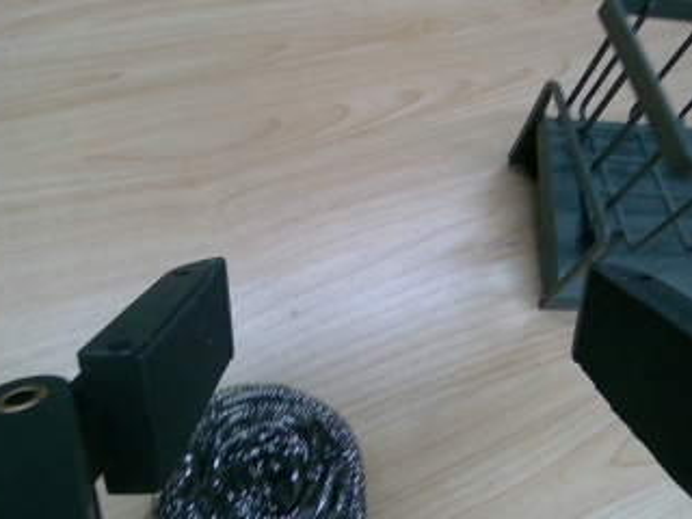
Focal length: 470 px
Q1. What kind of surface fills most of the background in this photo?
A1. Light wood-grain surface

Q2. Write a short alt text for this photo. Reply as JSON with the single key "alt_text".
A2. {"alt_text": "Black gripper fingers above a pale wood-grain surface, with a round, dark, glittery scourer at the bottom and a dark wire rack at the upper right."}

Q3. Camera distance of the steel scourer located at (262, 455) in mm?
A3. 149 millimetres

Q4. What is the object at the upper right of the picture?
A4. A dark wire rack

